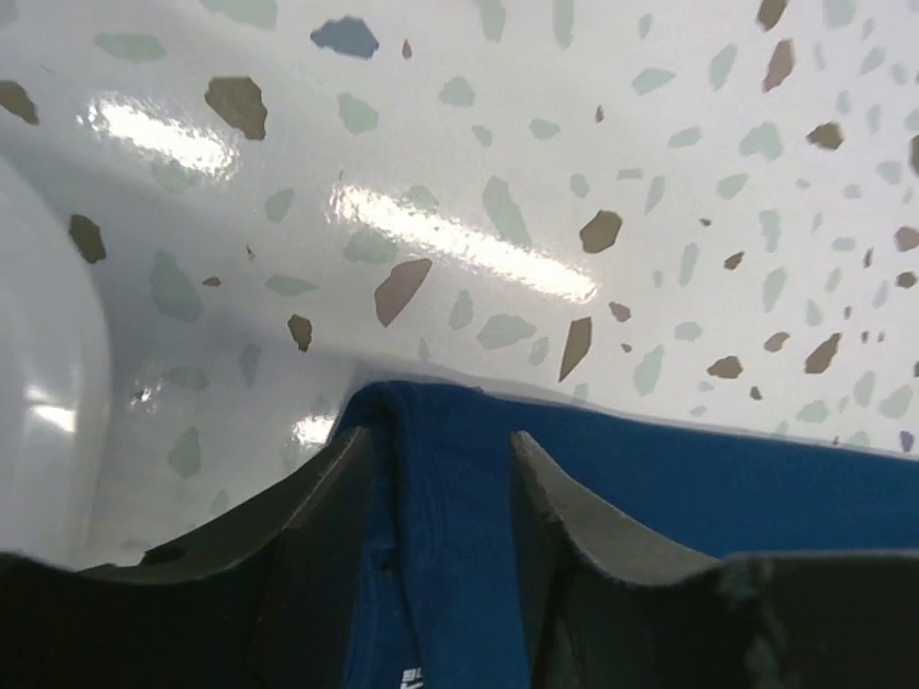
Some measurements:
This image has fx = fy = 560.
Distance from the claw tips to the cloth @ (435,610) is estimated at 4.3 inches.
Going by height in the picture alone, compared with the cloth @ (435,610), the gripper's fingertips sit higher.
